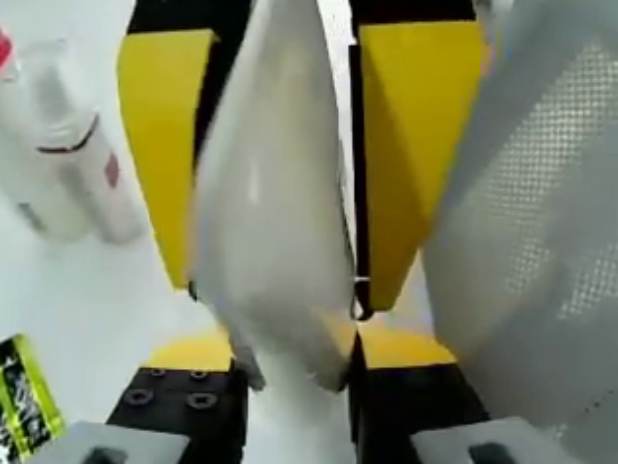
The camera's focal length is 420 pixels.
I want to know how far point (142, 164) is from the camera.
Roughly 7.2 cm
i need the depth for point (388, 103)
Roughly 6.6 cm
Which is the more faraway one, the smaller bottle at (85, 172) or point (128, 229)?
Point (128, 229)
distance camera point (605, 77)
Roughly 15.2 cm
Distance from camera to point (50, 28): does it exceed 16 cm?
Yes
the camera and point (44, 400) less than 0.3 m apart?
Yes
